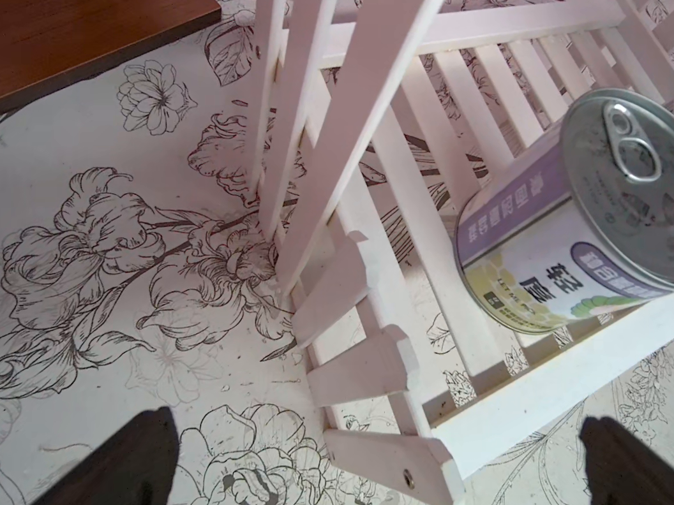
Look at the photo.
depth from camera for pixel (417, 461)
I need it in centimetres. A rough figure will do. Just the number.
16
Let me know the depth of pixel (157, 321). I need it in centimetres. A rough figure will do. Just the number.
30
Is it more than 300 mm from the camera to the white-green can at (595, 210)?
No
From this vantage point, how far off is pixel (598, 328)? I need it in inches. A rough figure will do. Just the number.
8
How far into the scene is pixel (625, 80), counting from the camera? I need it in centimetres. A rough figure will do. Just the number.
28
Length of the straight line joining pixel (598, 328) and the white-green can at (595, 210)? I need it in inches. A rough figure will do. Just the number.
4
